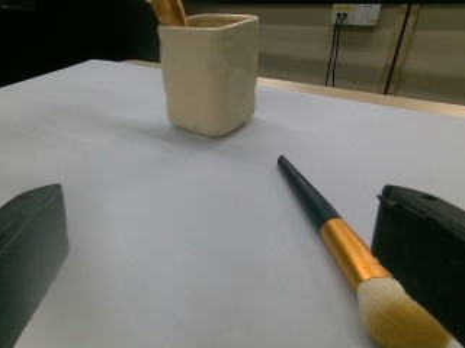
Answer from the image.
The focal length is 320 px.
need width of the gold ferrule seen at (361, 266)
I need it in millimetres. 19
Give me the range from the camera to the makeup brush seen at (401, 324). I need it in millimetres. 137
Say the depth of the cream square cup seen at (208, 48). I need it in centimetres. 27.7
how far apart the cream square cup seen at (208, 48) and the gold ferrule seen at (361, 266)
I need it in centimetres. 20.8
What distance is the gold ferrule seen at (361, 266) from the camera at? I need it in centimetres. 16.7
